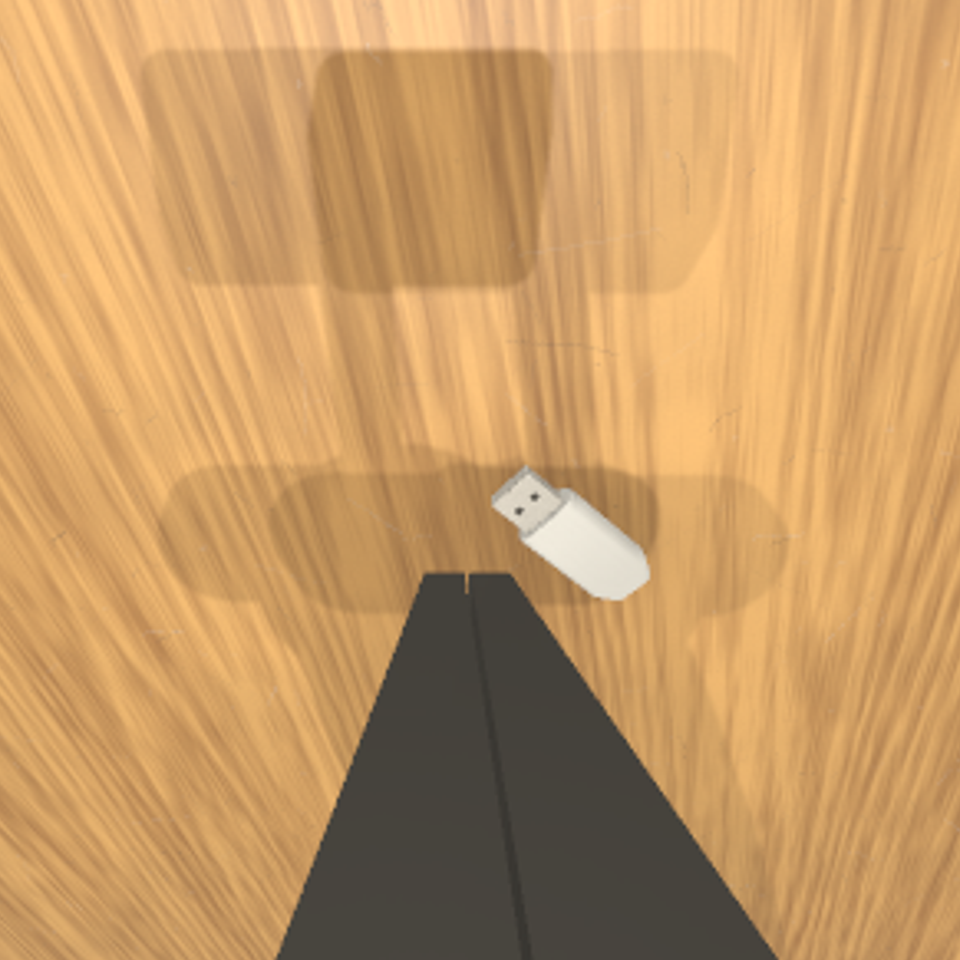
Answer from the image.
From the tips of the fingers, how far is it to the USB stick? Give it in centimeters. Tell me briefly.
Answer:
Estimated at 5.7 centimeters.
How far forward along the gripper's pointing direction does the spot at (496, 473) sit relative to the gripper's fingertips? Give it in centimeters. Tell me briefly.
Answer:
The spot at (496, 473): 5.3 centimeters.
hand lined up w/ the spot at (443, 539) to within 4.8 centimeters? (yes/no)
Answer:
Yes
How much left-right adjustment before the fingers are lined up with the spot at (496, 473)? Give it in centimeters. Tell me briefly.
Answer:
Probably 1.2 centimeters right.
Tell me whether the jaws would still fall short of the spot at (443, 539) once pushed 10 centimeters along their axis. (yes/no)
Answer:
No
